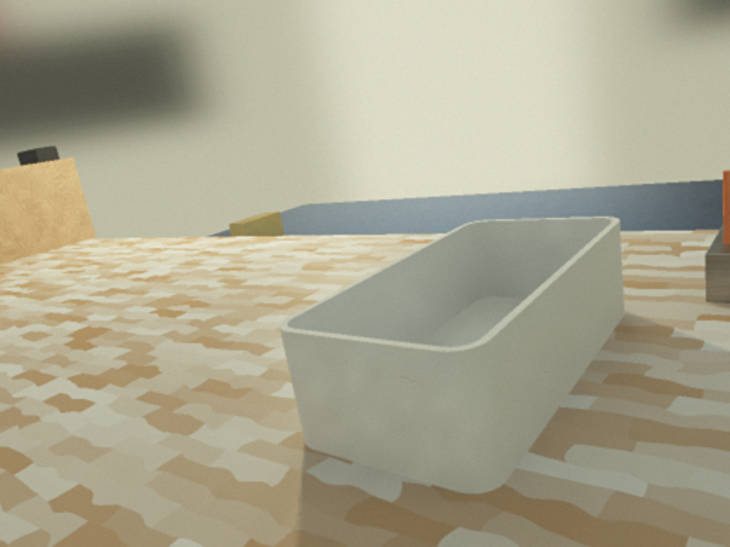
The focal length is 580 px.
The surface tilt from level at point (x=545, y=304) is 90°.
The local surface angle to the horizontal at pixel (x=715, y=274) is 90°.
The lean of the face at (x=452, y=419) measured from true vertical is 0°.
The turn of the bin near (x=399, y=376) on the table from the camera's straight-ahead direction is 39°.
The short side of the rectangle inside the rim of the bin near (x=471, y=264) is 5.0 in.
